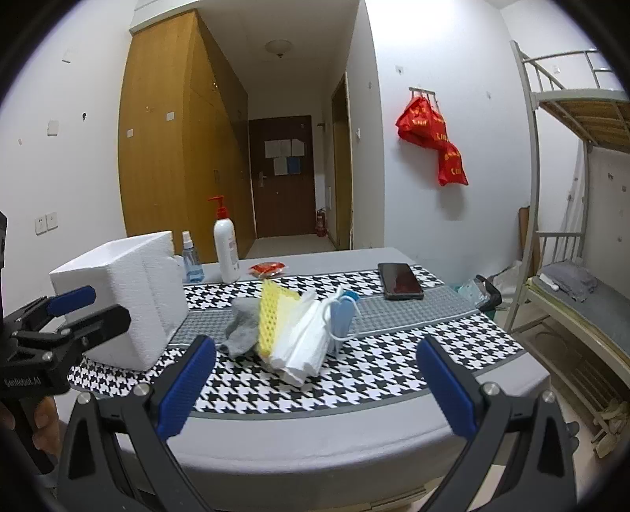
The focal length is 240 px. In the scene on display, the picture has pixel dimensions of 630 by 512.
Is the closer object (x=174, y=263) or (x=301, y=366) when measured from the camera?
(x=301, y=366)

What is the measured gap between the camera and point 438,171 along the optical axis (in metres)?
1.360

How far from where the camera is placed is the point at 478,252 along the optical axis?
62.90 inches

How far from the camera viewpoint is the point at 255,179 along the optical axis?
375.1 cm

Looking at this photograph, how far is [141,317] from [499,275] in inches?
83.14

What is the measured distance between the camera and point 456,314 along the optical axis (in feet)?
1.187

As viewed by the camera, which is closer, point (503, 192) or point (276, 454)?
point (276, 454)

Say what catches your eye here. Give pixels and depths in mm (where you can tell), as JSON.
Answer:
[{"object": "white pump bottle", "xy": [226, 247], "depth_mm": 510}, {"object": "yellow mesh sponge", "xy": [270, 319]}, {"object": "red bags", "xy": [431, 138], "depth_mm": 1180}, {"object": "desk", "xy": [315, 433], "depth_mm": 194}, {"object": "small blue spray bottle", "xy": [191, 258], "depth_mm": 541}, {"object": "dark phone", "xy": [400, 279], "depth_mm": 485}]

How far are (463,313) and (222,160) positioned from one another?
8.127 feet

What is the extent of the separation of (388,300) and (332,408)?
25.5 centimetres

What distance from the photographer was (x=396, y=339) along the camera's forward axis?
0.324 m

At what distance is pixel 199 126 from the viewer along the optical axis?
148.5cm

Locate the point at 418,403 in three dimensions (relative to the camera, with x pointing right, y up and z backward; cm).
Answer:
(11.1, -14.6, -21.3)

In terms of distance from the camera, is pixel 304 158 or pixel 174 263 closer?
pixel 174 263

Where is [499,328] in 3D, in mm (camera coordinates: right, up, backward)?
(302, -99, -302)

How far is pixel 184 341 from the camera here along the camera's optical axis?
13.14 inches

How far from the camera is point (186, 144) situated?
131.7cm

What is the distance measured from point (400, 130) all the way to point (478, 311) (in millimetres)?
1255
